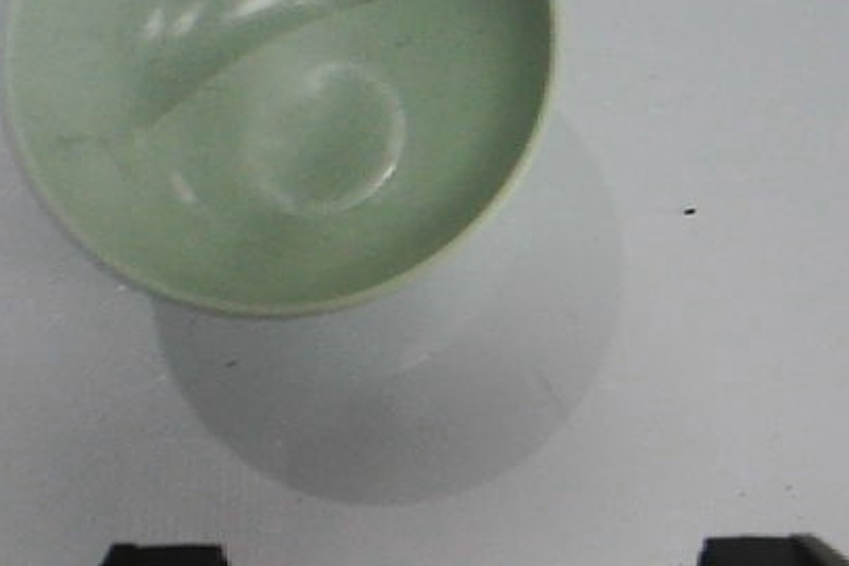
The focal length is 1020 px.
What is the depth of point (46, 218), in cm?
30.9
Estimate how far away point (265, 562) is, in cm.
29.1
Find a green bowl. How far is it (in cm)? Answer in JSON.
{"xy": [278, 67], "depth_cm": 31.9}
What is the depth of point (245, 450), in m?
0.296
